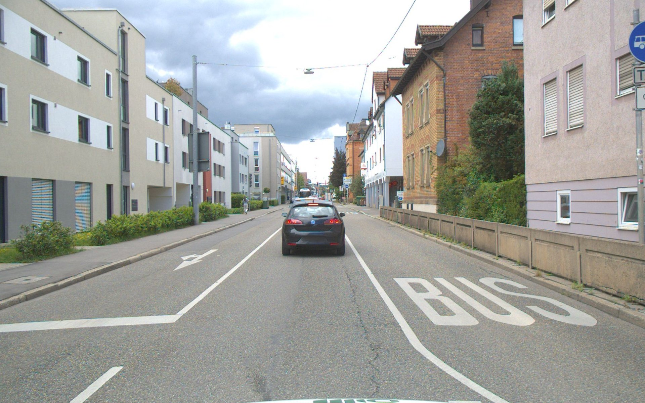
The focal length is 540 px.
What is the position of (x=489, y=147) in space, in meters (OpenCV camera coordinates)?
(7.23, -2.18, 24.28)

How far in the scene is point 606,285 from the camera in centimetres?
839

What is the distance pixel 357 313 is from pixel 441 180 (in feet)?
67.3

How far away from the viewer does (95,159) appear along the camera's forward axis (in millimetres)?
28874

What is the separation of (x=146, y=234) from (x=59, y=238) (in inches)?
282

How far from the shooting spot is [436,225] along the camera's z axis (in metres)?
20.7

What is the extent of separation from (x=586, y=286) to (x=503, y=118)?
1291 cm

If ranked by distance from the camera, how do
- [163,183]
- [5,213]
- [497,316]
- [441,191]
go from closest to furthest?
[497,316], [5,213], [441,191], [163,183]

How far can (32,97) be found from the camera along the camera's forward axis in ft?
74.1

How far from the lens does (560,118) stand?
45.3 ft

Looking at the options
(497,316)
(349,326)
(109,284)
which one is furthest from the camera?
(109,284)

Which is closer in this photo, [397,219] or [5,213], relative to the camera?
[5,213]

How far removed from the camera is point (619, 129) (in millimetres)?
10892

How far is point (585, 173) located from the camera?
12.5 meters

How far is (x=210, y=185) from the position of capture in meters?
59.7

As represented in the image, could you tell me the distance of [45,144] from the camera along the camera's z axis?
77.4ft

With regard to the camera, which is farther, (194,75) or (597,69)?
(194,75)

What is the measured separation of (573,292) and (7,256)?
13.3m

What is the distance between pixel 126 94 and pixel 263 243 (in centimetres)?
2047

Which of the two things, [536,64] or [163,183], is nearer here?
[536,64]

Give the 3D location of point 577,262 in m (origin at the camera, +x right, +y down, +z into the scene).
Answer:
(4.29, 1.06, 9.32)

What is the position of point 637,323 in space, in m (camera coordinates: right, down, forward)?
(3.94, 1.52, 6.91)

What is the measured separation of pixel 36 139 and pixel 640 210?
22.3 m
